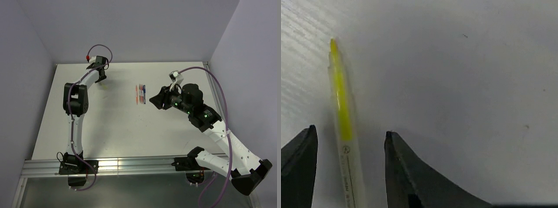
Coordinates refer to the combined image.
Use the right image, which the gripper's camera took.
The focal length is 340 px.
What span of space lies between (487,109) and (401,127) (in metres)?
0.042

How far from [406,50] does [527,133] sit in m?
0.072

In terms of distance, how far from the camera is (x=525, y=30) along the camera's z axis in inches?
6.64

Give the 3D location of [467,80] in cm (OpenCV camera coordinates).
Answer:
(2.2, -1.1, 16.8)

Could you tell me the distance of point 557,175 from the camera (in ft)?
0.600

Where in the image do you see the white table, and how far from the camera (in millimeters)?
(506, 16), 166 millimeters

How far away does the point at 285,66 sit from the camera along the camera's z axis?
0.152 metres

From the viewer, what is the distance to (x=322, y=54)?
15.4 cm

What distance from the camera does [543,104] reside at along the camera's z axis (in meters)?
0.176

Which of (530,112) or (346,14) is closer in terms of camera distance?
(346,14)

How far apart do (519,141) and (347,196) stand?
0.088 meters

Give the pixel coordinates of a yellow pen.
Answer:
[345,147]

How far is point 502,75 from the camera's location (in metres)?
0.170

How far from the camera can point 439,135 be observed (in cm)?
16.9

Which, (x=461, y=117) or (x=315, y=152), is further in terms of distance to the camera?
(x=461, y=117)

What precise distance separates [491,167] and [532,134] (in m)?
0.025

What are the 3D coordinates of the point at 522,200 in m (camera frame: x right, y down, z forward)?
(0.051, 0.048, 0.182)

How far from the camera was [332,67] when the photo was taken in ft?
0.510
